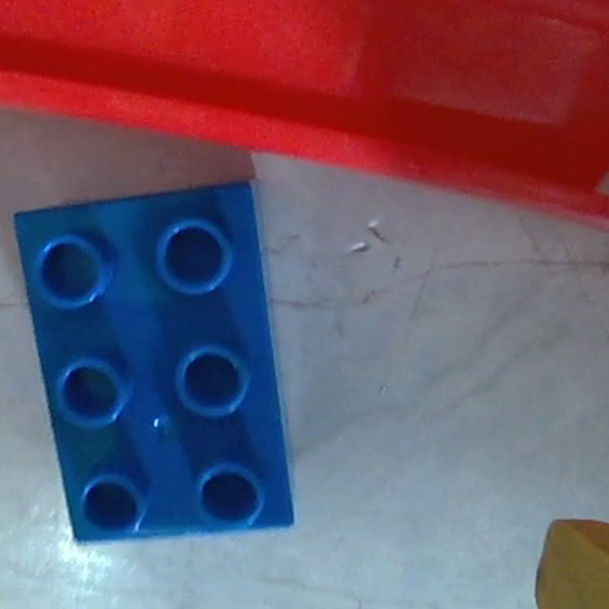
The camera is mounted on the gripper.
- Is the miss distance between the gripper's straight path and the blue brick at 157,361 greater than 1 centimeter?
Options: Yes | No
- Yes
- To get to the red containers at 208,20, what vertical direction in the photo does the blue brick at 157,361 need to move in?
Options: up | down
- up
- left or right: which way should the red containers at 208,20 move to be centred horizontally in the shot?
Options: left | right
- right
